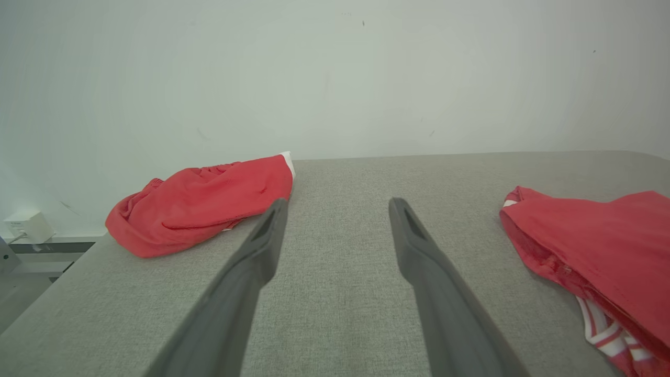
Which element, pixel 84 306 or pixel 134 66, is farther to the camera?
pixel 134 66

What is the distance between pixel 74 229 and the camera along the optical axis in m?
0.74

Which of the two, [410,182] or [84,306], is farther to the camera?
[410,182]

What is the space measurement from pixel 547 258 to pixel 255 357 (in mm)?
272

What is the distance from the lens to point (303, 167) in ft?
1.50

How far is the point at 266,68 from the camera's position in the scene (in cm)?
56.6

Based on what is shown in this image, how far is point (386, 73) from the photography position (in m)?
0.58

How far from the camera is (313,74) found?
0.57 metres

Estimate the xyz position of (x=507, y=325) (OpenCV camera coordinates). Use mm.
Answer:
(139, 102, 199)

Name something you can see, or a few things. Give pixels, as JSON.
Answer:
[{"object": "small white box", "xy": [29, 224]}]

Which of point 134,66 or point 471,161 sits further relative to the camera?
point 134,66

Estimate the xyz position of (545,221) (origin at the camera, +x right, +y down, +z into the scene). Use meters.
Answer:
(0.215, 0.023, 0.253)

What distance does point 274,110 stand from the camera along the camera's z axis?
1.995 feet

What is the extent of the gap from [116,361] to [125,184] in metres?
0.67

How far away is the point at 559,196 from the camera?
1.106 feet

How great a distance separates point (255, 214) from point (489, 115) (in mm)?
629

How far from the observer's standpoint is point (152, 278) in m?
0.25

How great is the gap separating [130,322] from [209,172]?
21.4cm
